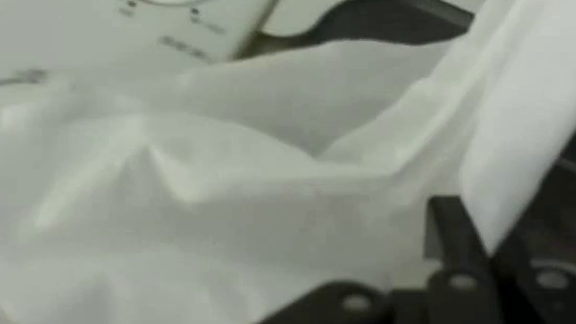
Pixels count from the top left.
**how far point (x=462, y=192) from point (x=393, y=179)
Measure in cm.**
1.6 cm

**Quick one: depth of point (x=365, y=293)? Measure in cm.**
12.1 cm

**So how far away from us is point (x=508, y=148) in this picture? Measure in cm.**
15.6 cm

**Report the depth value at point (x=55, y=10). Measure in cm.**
20.3 cm

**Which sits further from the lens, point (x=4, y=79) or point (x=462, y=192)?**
point (x=4, y=79)

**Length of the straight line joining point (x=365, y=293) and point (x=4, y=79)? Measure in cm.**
11.5 cm

